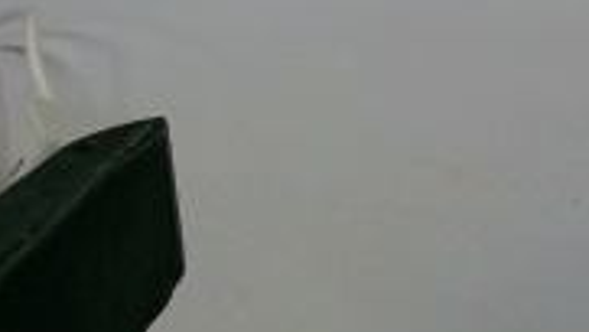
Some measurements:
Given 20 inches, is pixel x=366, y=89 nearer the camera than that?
Yes.
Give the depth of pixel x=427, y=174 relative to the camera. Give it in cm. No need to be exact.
Estimated at 27 centimeters.
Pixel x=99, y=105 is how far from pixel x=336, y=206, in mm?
Around 166 millimeters, point to point.
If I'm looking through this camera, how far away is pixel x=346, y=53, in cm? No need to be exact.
Somewhere near 36 centimeters.
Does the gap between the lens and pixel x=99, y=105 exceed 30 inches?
No.
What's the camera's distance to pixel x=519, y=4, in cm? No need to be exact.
About 34 centimeters from the camera.
